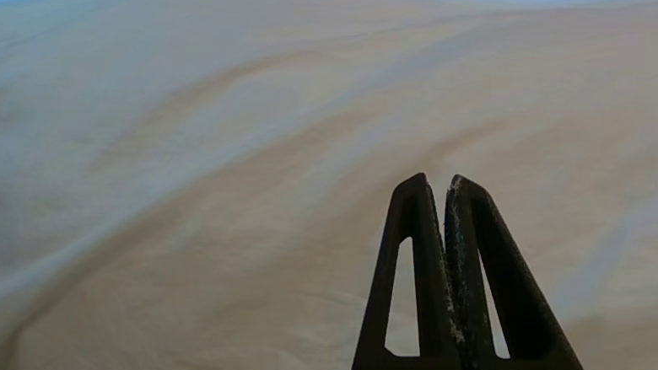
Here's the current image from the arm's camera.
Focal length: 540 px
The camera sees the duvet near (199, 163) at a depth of 15 inches.
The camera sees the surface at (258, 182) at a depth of 14 inches.
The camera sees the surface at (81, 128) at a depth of 16 inches.
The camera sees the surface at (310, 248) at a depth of 14 inches.
